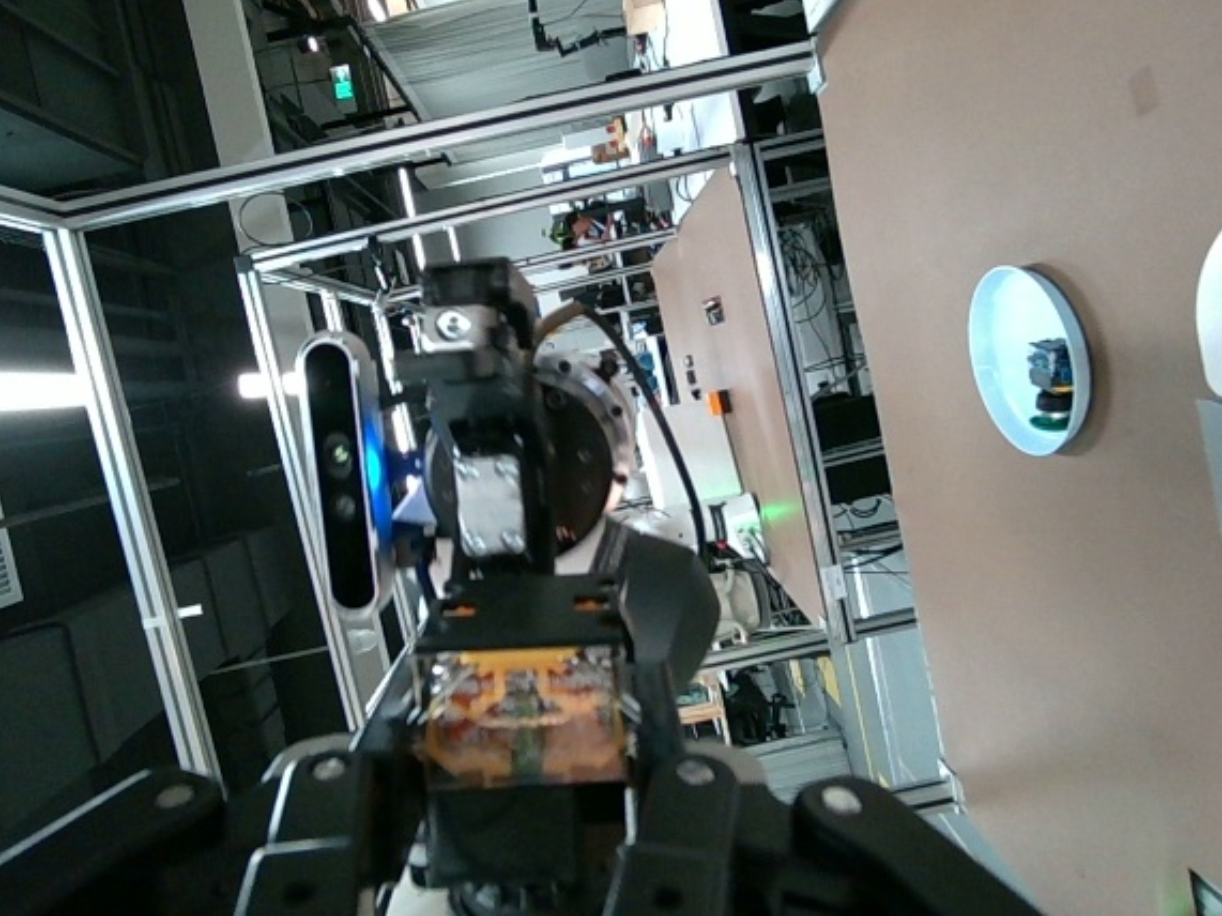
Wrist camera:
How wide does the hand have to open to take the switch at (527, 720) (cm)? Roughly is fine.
2 centimetres
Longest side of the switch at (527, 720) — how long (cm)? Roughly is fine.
3 centimetres
